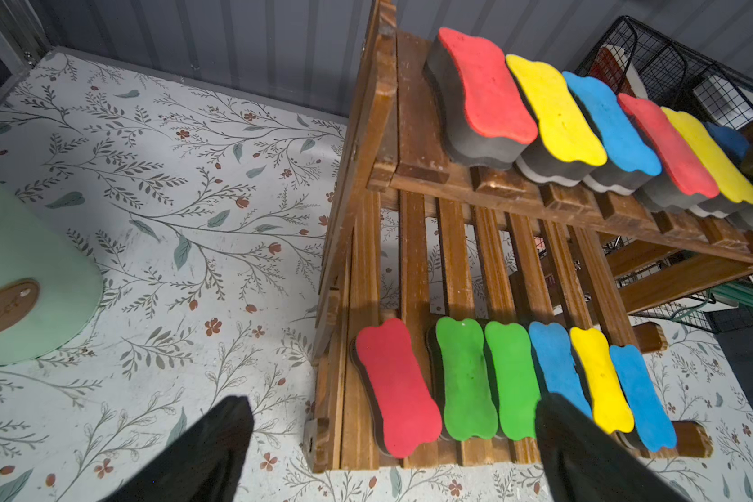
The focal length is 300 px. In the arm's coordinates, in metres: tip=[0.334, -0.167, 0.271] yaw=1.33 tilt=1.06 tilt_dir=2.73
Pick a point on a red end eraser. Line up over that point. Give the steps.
Red end eraser: at (687, 172)
Where the gripper would land: (340, 425)
Offset right in the picture ≈ 0.153 m
Offset up in the picture ≈ 0.102 m
Picture right, in the arm's axes = (cos(yaw), sin(yaw)) = (cos(1.33), sin(1.33)) = (0.238, 0.971)
Picture up, in the arm's axes = (-sin(yaw), cos(yaw)) = (-0.971, 0.238)
Move = offset right × picture right + offset up × picture up = 0.153 × (0.238, 0.971) + 0.102 × (-0.971, 0.238) = (-0.063, 0.173) m
Target = tip + move = (0.334, -0.167) + (-0.063, 0.173) = (0.271, 0.006) m
Length of the move = √((-0.063)² + 0.173²) = 0.184 m
Lined up already (within 0.02 m)? 0.184 ≥ 0.02, so no
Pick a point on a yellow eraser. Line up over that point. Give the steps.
Yellow eraser: at (612, 413)
Where the gripper would land: (340, 425)
Offset right in the picture ≈ 0.193 m
Offset up in the picture ≈ 0.007 m
Picture right, in the arm's axes = (cos(yaw), sin(yaw)) = (cos(1.33), sin(1.33)) = (0.238, 0.971)
Picture up, in the arm's axes = (-sin(yaw), cos(yaw)) = (-0.971, 0.238)
Move = offset right × picture right + offset up × picture up = 0.193 × (0.238, 0.971) + 0.007 × (-0.971, 0.238) = (0.039, 0.189) m
Target = tip + move = (0.334, -0.167) + (0.039, 0.189) = (0.373, 0.022) m
Length of the move = √(0.039² + 0.189²) = 0.193 m
Lined up already (within 0.02 m)? 0.193 ≥ 0.02, so no
